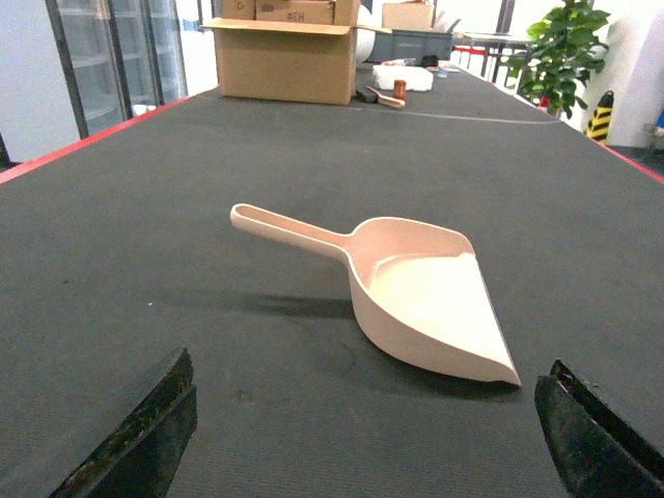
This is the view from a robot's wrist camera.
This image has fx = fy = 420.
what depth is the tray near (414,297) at 46.0 centimeters
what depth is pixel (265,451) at 29.8 centimeters
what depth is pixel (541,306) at 46.8 centimeters
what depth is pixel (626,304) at 47.4 centimeters
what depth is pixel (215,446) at 30.0 centimeters
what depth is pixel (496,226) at 66.3 centimeters
